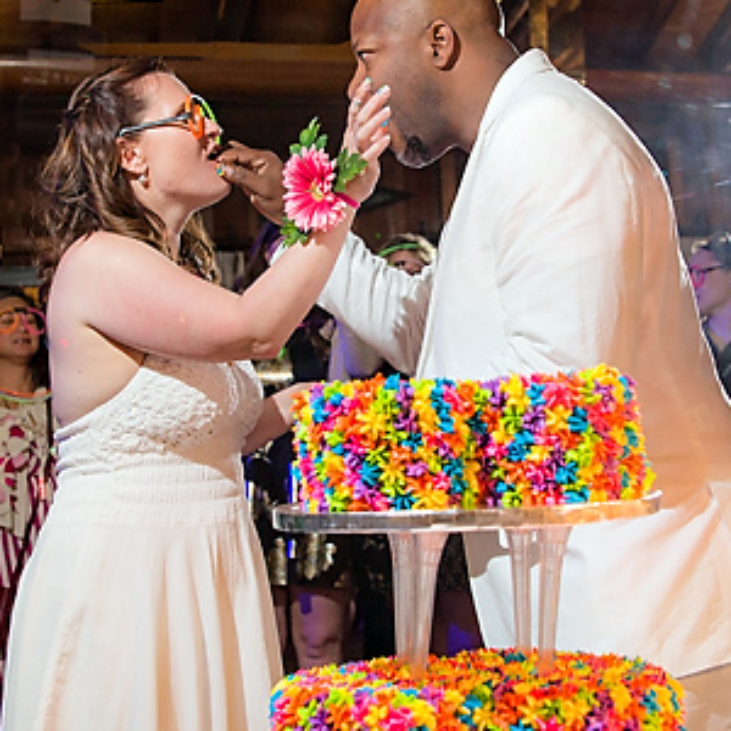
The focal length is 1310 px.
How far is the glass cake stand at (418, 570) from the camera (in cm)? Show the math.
Opposite edges: (272, 517), (659, 507)
Physical size ≈ 36.8 cm
Size in the image = √((659 − 272)² + (517 − 507)²) = 387 px
Depth = focal length × physical size ÷ size in the image = 1310 × 36.8 ÷ 387 = 124.6 cm
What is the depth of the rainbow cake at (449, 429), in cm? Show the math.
Opposite edges: (296, 457), (643, 434)
Physical size ≈ 30.2 cm
Size in the image = √((643 − 296)² + (457 − 434)²) = 348 px
Depth = focal length × physical size ÷ size in the image = 1310 × 30.2 ÷ 348 = 113.7 cm
